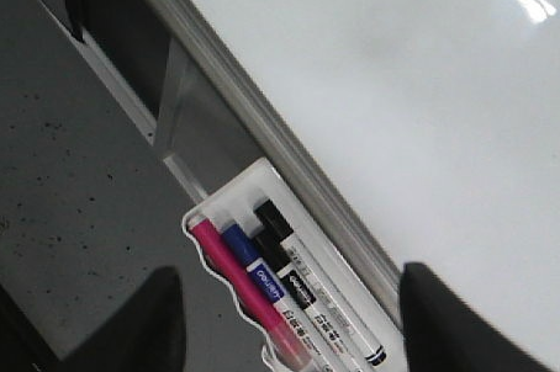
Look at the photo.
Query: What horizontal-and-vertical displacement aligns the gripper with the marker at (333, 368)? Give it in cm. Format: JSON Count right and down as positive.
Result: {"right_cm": 2.8, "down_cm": 22.9}
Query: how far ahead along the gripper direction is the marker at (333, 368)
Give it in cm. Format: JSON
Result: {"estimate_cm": 24.6}
